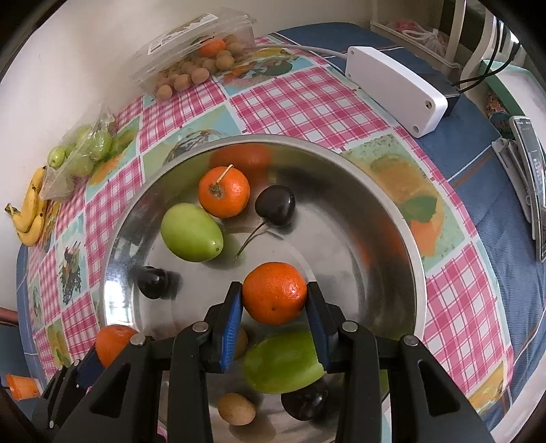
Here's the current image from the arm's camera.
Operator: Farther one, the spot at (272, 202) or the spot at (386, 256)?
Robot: the spot at (272, 202)
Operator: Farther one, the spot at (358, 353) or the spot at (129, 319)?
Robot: the spot at (129, 319)
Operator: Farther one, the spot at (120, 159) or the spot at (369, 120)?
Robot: the spot at (120, 159)
